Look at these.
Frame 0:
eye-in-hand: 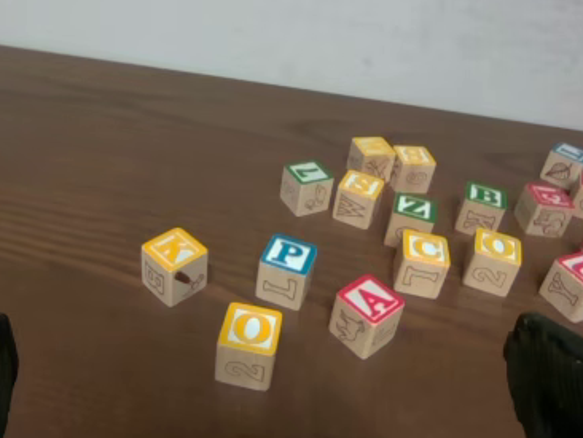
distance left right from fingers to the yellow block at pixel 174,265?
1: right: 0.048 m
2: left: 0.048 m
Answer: 2
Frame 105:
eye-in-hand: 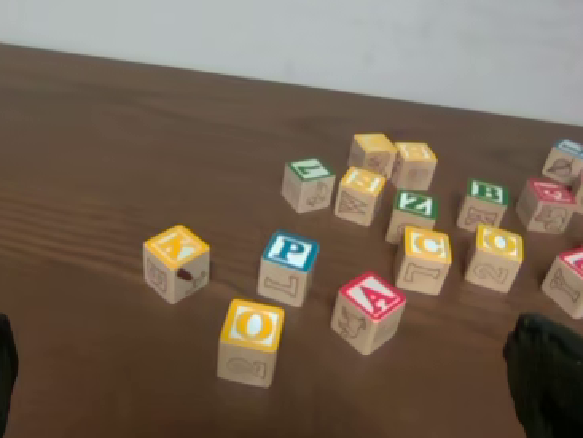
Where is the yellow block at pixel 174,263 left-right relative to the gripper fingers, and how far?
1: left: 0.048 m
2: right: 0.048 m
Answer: 1
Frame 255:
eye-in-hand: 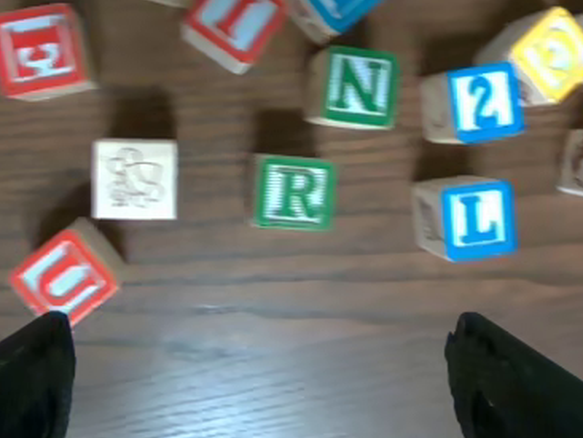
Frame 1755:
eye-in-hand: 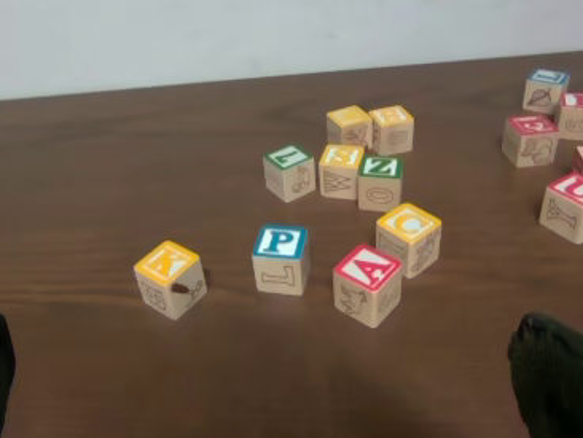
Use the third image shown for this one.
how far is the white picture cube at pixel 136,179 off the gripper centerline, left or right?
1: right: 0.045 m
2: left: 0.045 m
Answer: 2
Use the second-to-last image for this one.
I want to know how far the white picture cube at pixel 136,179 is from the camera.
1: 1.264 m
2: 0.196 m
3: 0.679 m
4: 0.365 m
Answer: 2
